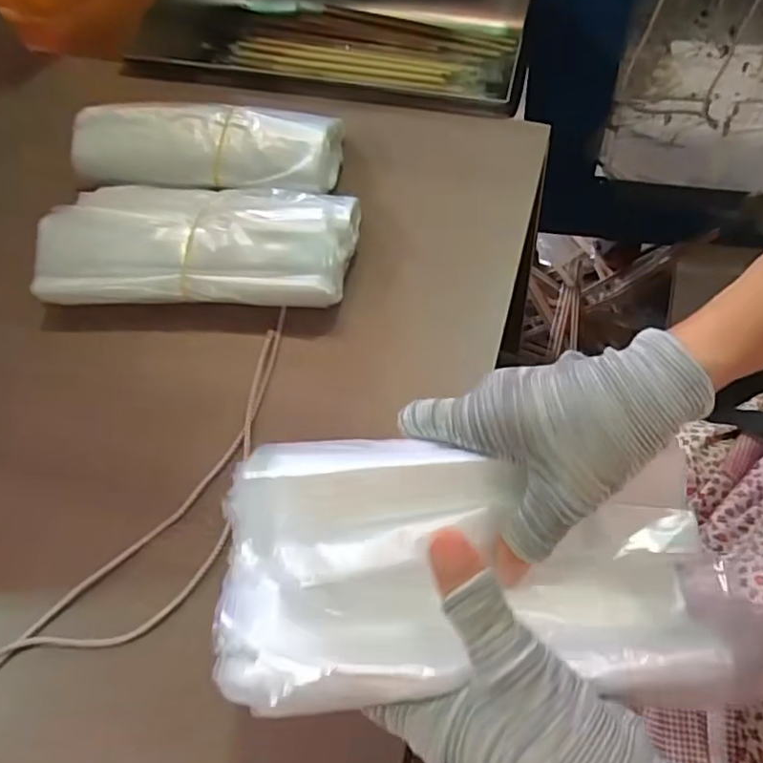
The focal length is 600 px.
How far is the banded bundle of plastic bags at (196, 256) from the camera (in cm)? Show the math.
Edge pixels: (34, 247), (355, 252)
True span ≈ 23.9 cm
Span in pixels = √((355 − 34)² + (252 − 247)²) = 321 px
Depth = focal length × true span / span in pixels = 600 × 23.9 / 321 = 44.7 cm
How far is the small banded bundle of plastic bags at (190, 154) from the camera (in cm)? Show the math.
Edge pixels: (70, 144), (343, 152)
True span ≈ 21.8 cm
Span in pixels = √((343 − 70)² + (152 − 144)²) = 273 px
Depth = focal length × true span / span in pixels = 600 × 21.8 / 273 = 47.9 cm
